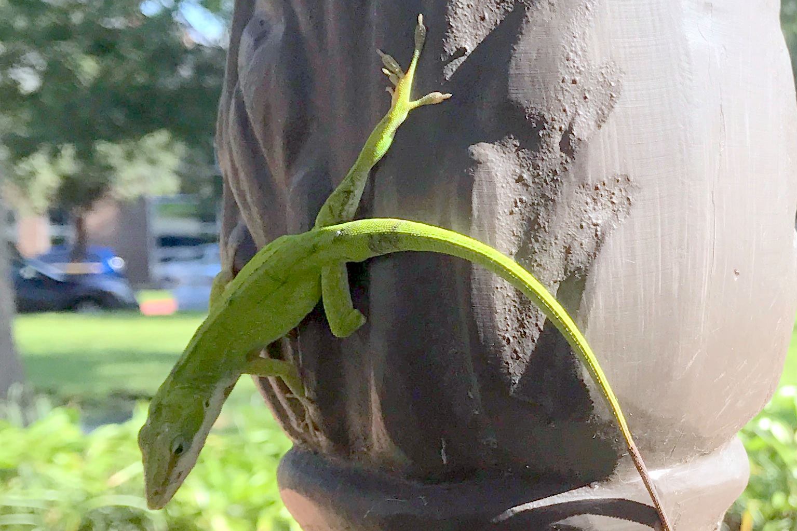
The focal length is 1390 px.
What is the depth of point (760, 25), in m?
0.24
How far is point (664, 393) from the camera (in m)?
0.23
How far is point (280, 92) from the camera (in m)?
0.24
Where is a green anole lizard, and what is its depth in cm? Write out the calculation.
Position in the image: (304, 288)
Endpoints: (142, 427), (473, 239)
Size in pixels = sqrt((473 - 142)**2 + (427 - 239)**2) = 381 px
Physical size ~ 6.8 cm
Distance from the camera = focal length * physical size / size in pixels = 1390 * 6.8 / 381 = 24.8 cm
